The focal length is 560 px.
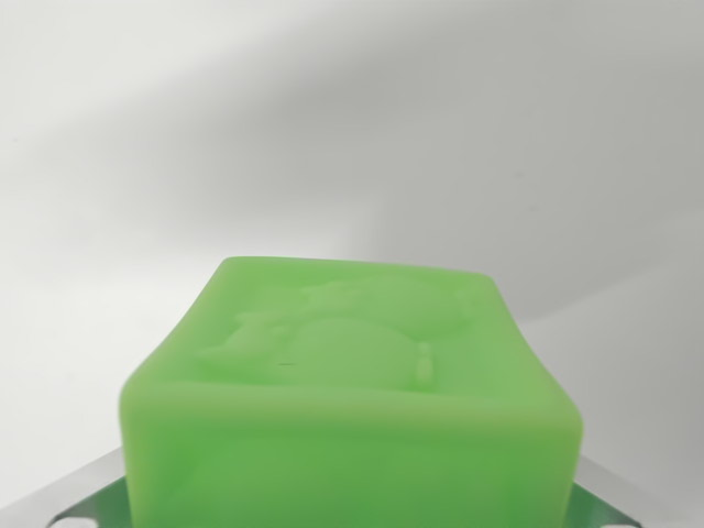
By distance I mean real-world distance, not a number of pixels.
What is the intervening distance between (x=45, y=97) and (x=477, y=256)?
13.2 centimetres

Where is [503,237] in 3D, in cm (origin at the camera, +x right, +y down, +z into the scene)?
(4.3, -0.9, 16.7)

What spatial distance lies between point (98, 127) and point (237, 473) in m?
0.12

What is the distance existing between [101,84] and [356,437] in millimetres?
133

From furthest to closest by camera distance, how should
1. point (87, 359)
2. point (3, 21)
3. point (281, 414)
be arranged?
point (87, 359), point (3, 21), point (281, 414)

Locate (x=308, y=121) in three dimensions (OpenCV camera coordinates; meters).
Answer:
(-0.015, -0.041, 0.157)

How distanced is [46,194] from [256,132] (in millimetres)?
65

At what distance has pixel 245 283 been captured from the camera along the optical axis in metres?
0.09

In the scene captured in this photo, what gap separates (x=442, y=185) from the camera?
0.16 meters

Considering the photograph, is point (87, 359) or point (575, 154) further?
point (87, 359)

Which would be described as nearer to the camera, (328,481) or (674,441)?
(328,481)

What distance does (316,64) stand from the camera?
15.3cm

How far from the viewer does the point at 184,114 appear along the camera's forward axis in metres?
0.16

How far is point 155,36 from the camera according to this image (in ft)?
0.50

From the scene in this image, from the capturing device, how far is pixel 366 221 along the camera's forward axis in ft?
0.54

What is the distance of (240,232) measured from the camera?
0.551ft

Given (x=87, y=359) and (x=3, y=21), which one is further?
(x=87, y=359)

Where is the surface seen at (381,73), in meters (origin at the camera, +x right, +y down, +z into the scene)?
(0.006, -0.053, 0.153)

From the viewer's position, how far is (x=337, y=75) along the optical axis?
0.15 m

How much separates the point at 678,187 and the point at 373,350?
127mm

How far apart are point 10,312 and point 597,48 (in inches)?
7.50

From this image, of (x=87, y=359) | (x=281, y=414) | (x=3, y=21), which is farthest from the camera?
(x=87, y=359)

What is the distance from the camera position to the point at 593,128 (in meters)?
0.16
